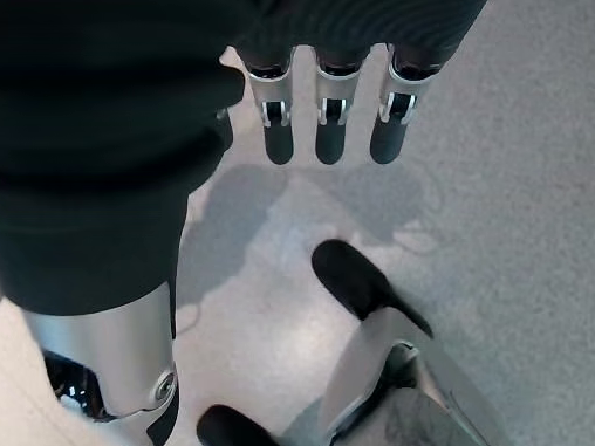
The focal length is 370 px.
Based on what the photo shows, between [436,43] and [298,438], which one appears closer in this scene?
[436,43]

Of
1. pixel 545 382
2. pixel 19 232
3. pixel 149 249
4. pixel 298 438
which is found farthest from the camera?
pixel 298 438

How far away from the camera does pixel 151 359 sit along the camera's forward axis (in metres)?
0.165

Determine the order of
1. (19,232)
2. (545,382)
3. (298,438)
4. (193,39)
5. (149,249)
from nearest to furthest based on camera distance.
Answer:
(193,39) → (19,232) → (149,249) → (545,382) → (298,438)

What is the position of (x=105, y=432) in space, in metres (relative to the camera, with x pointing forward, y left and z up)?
(0.185, 0.098, -0.108)

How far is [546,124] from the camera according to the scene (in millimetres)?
489

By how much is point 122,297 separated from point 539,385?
0.537 m

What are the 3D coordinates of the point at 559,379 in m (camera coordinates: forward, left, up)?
(0.470, -0.333, -0.200)

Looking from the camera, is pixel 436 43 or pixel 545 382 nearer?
pixel 436 43

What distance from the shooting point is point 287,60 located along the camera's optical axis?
124 millimetres

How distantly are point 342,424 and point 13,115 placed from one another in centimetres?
15.9

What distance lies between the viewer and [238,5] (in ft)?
0.224

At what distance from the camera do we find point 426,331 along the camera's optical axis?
49.3cm

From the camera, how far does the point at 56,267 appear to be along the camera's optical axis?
0.385 ft

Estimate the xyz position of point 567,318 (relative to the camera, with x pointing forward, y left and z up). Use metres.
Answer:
(0.473, -0.342, -0.122)

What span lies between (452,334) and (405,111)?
42.5 cm

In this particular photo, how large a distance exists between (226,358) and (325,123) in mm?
462

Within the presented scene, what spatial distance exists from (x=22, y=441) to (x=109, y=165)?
2.584 feet

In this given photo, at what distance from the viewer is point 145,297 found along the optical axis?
0.472ft

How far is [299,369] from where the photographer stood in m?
0.538

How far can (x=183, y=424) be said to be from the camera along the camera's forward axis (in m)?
0.566

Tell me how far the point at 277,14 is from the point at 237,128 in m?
0.514

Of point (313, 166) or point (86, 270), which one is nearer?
point (86, 270)
